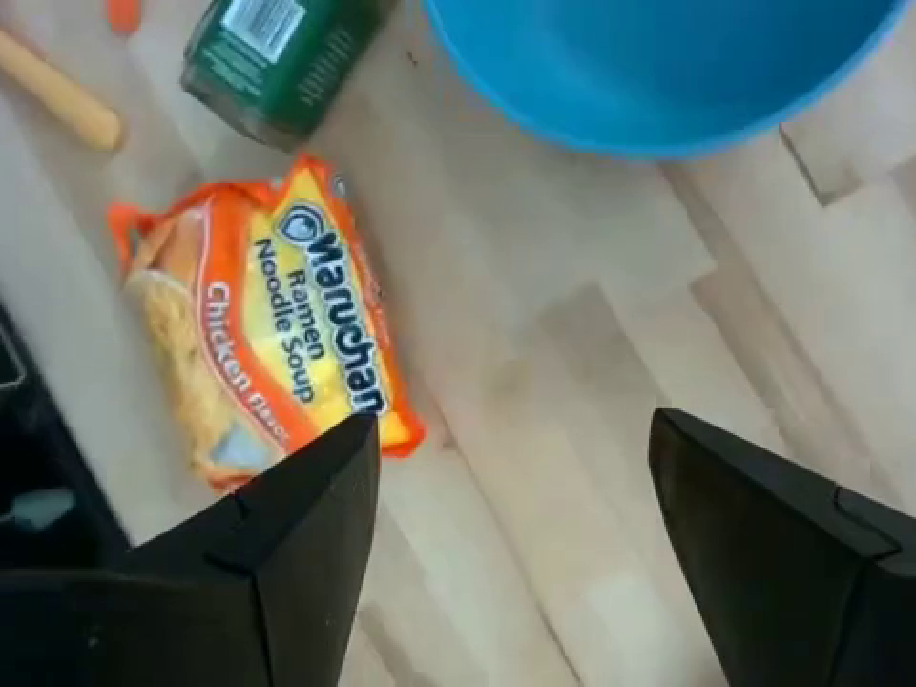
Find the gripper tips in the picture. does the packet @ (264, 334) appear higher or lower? higher
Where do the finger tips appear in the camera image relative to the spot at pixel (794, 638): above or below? above
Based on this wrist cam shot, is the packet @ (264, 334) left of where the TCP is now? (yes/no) yes
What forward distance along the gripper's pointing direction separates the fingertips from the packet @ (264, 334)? roughly 5.6 in
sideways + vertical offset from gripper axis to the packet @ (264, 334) left by 3.7 in and down by 1.3 in
